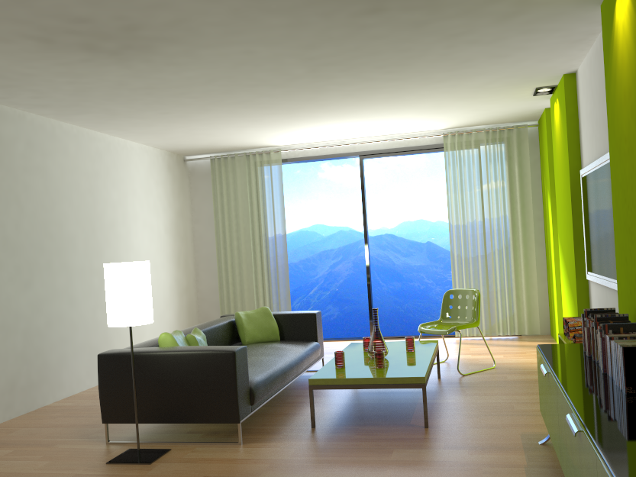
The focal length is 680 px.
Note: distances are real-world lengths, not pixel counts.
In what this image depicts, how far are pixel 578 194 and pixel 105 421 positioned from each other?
429 centimetres

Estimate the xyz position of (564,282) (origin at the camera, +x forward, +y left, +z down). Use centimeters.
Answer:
(673, -245, 43)

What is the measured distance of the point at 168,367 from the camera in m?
4.49

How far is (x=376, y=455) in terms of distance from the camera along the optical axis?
4.01m

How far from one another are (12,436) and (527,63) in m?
4.93

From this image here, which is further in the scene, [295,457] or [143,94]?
[143,94]

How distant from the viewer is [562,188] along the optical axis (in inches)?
256

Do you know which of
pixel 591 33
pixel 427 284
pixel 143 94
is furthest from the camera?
pixel 427 284

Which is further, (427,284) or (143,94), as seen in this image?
(427,284)

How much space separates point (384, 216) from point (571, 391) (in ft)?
40.1

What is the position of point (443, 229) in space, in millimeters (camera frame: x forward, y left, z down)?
(14766, -2723, -197)

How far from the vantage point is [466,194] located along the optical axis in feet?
27.8

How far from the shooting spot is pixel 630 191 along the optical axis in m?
3.71

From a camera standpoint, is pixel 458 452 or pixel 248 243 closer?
pixel 458 452

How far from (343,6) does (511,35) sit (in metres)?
1.43

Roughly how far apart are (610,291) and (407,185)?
33.1 ft

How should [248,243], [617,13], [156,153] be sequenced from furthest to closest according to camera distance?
[248,243]
[156,153]
[617,13]

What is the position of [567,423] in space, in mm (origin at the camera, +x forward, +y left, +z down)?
(2761, -1021, 756)

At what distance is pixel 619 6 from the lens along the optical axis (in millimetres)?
3720

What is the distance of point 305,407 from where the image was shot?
5.34 metres

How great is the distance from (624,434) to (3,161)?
5.22 metres

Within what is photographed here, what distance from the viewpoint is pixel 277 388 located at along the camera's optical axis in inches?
203

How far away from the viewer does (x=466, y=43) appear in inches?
190
